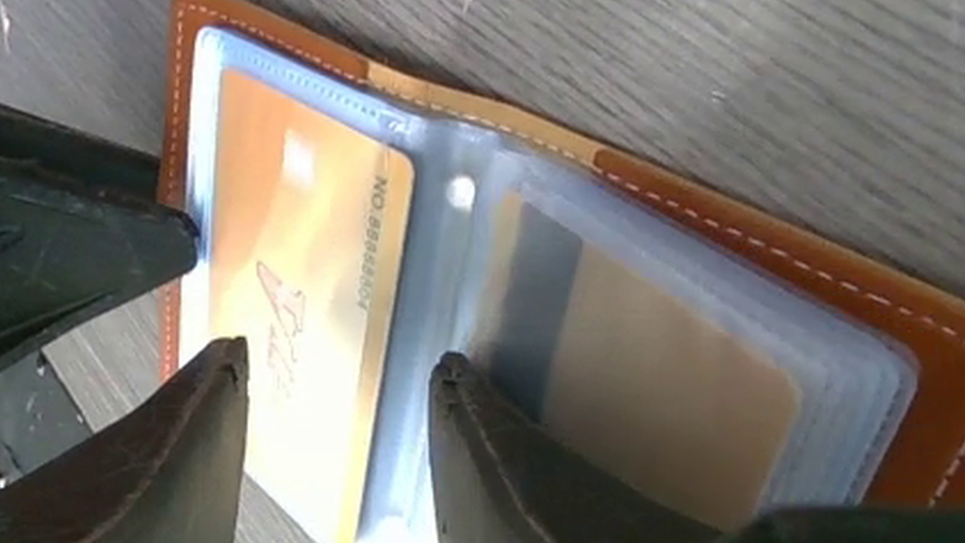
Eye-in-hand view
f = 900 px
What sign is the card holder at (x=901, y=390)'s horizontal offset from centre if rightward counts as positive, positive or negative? Positive
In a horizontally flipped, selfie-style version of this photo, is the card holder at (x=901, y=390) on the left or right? Left
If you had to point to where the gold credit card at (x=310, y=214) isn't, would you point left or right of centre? Right
